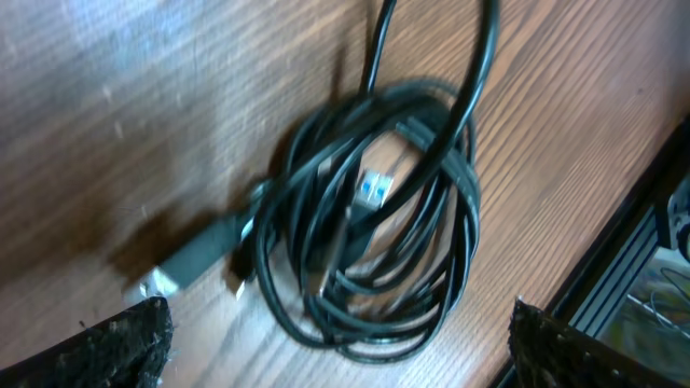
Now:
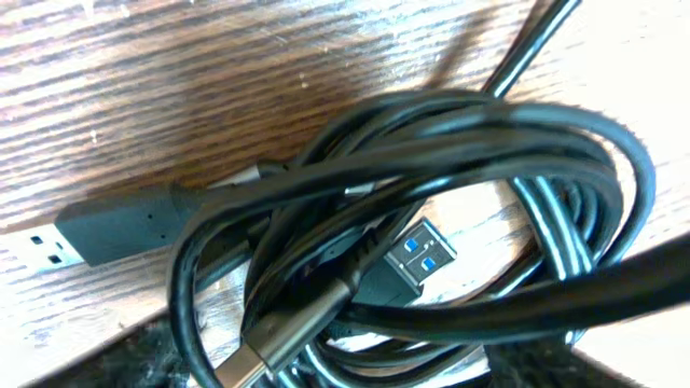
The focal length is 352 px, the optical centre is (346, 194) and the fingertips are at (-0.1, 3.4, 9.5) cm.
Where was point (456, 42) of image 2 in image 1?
[335, 65]
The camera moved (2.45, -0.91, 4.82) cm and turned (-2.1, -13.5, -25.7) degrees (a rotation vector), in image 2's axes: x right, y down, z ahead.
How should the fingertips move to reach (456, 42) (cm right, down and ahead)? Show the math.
Same point in image 1: (335, 65)
Lens distortion: small
Corrected for the turn = (335, 65) rotated by (2.1, 13.5, 25.7) degrees = (481, 72)
Shift in y = 72 - 42 = 30 px
Pixels from centre = 72 - 194 = -122 px
Depth = (focal length * move down - pixels from centre * move ahead) / shift = (352 * (-0.91) - (-122) * 4.82) / 30 = (-320.32 - (-588.04)) / 30 = 267.72 / 30 = 8.9 cm
Right of the camera = (x - centre x) * depth / focal length = (456 - 346) * 8.9 / 352 = 2.8 cm
Down from the camera = (y - centre y) * depth / focal length = (42 - 194) * 8.9 / 352 = -3.8 cm
From the fingertips = (right, down, depth) - fingertips = (2.8, -3.8, 8.9) - (-0.1, 3.4, 9.5) = (2.9, -7.2, -0.6) cm
Between the fingers? no
